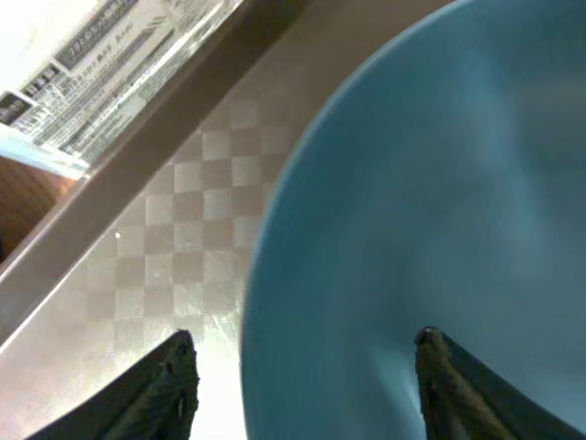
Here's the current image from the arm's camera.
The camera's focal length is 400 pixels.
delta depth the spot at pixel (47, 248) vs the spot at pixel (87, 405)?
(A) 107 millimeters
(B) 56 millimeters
(A) 107 millimeters
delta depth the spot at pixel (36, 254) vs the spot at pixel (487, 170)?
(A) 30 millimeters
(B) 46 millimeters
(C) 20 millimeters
(A) 30 millimeters
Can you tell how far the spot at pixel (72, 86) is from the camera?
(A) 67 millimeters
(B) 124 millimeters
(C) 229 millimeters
(B) 124 millimeters
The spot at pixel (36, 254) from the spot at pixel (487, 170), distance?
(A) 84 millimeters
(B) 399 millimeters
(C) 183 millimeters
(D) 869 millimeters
(C) 183 millimeters
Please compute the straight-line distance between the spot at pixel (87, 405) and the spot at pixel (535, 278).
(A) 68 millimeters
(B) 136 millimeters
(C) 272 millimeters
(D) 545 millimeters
(B) 136 millimeters
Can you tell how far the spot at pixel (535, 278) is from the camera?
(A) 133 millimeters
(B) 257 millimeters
(A) 133 millimeters
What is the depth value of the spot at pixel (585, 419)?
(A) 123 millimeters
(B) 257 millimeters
(A) 123 millimeters
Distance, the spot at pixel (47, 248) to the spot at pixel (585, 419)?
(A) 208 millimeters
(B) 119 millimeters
(A) 208 millimeters
